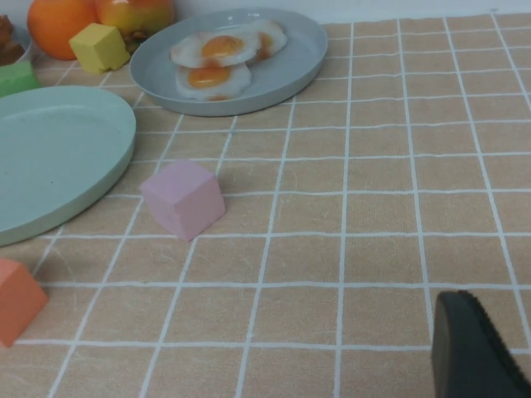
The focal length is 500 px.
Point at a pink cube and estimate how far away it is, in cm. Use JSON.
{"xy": [182, 197], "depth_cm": 30.6}
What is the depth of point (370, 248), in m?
0.305
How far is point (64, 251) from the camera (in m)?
0.329
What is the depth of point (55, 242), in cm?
33.6
